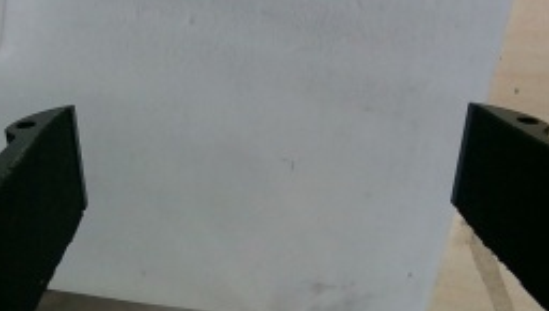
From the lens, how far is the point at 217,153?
264mm

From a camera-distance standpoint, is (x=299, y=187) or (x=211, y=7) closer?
(x=211, y=7)

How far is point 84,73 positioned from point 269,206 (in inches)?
5.06

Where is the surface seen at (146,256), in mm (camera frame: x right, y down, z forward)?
(-76, 59, 272)

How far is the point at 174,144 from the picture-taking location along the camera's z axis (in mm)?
259

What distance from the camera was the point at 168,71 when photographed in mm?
250

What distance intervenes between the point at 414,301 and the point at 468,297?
49 millimetres

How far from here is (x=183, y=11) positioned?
0.801ft

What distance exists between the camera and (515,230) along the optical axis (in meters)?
0.096

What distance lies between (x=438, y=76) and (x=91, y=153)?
20.0 centimetres

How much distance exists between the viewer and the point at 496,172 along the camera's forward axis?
0.099m

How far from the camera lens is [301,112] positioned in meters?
0.265

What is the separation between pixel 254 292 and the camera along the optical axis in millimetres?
285

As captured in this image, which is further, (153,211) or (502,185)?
(153,211)

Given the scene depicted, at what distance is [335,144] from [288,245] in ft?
0.216

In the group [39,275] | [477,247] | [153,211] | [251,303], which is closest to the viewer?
[39,275]

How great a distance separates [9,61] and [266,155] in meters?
0.152

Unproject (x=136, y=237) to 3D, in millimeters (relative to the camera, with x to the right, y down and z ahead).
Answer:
(-81, 48, 268)

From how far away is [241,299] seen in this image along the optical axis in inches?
11.23

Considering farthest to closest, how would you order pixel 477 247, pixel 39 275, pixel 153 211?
pixel 477 247 → pixel 153 211 → pixel 39 275

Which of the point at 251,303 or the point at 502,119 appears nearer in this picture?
the point at 502,119

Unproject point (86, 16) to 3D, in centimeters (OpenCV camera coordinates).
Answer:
(-10.1, -7.5, 23.8)
